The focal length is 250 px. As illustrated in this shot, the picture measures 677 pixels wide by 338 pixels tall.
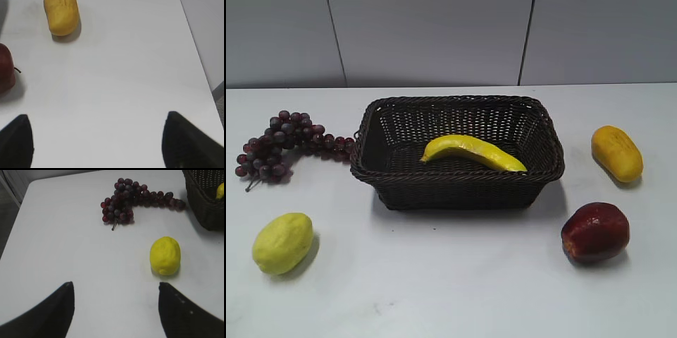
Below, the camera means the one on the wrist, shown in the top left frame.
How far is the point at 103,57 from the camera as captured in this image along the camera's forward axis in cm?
47.7

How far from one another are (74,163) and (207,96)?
0.860ft

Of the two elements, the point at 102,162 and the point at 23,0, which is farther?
the point at 23,0

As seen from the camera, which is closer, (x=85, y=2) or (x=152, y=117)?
(x=152, y=117)

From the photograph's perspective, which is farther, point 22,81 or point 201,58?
point 201,58

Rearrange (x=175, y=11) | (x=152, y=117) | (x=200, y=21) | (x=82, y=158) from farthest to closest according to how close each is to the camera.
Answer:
(x=175, y=11) → (x=200, y=21) → (x=152, y=117) → (x=82, y=158)

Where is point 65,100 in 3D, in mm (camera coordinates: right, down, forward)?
(-75, 26, 405)

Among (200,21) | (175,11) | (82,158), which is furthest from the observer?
(175,11)

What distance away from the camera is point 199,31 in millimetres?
538

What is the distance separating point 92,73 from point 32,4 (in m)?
0.225

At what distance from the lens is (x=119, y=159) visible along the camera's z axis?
359 millimetres

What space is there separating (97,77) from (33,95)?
11.2 centimetres

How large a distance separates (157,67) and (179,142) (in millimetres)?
388

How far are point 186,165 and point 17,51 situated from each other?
0.417 m

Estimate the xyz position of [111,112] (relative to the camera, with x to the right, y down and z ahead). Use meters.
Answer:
(0.000, 0.046, 0.404)

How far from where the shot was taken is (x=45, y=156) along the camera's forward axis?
34.5 cm

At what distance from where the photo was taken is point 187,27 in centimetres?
57.9

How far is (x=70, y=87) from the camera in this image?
42.2 centimetres

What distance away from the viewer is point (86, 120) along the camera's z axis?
1.275 feet

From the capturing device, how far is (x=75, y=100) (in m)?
0.408

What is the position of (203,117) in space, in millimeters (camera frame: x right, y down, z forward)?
(151, 55, 430)

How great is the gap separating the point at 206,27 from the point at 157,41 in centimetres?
9.8

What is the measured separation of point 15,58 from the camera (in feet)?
1.456
